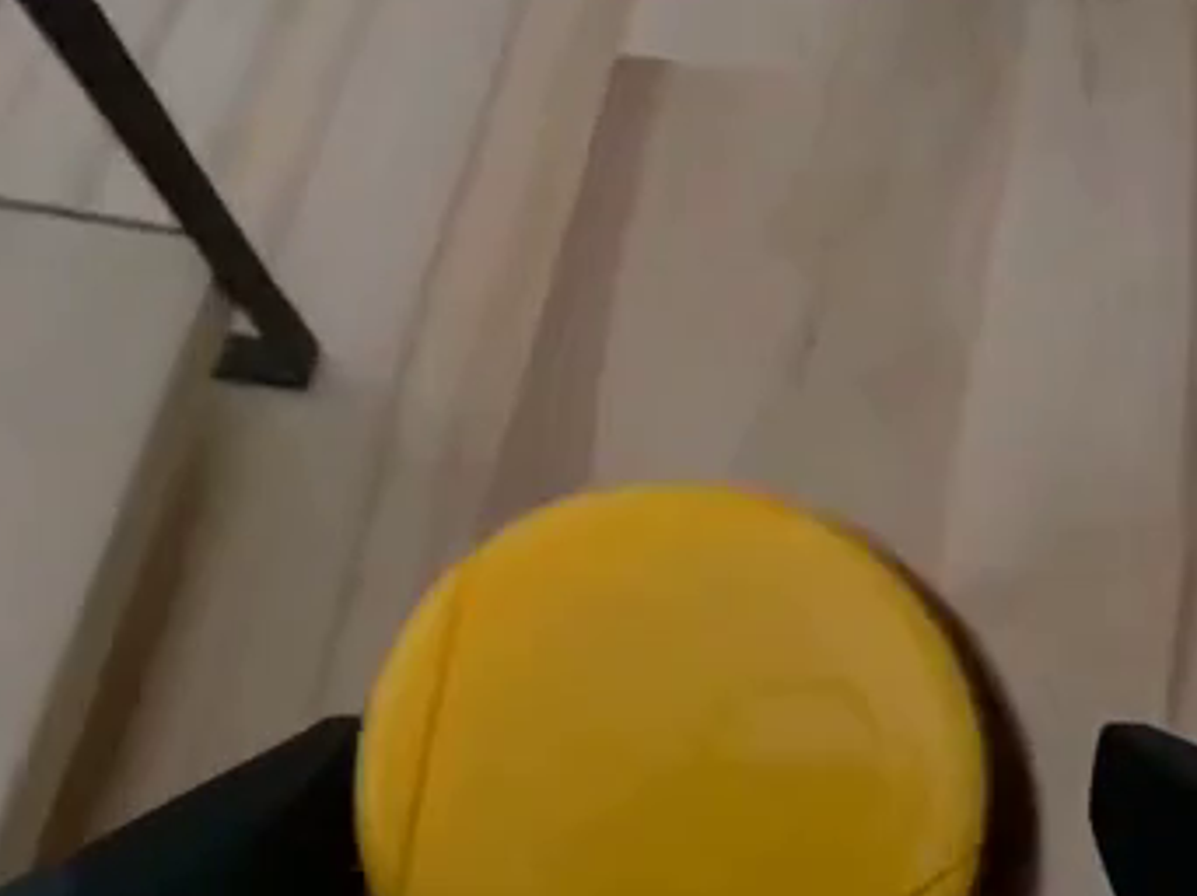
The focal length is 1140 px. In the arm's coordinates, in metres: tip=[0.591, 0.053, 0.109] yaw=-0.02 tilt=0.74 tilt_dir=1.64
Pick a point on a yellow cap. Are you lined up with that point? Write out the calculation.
Yellow cap: pixel (670, 757)
Where the gripper would land if lowered straight down: (756, 785)
Error right in the picture ≈ -0.006 m
Error up in the picture ≈ -0.003 m
Picture right, in the arm's axes = (cos(yaw), sin(yaw)) = (cos(-0.02), sin(-0.02)) = (1.000, -0.020)
Picture up, in the arm's axes = (-sin(yaw), cos(yaw)) = (0.020, 1.000)
Move = error right · picture right + error up · picture up = -0.006 · (1.000, -0.020) + (-0.003) · (0.020, 1.000) = (-0.006, -0.003) m
Goal = tip + move = (0.591, 0.053) + (-0.006, -0.003) = (0.585, 0.050) m
Distance to move = √((-0.006)² + (-0.003)²) = 0.007 m
Lined up (within 0.02 m)? 0.007 < 0.02, so yes
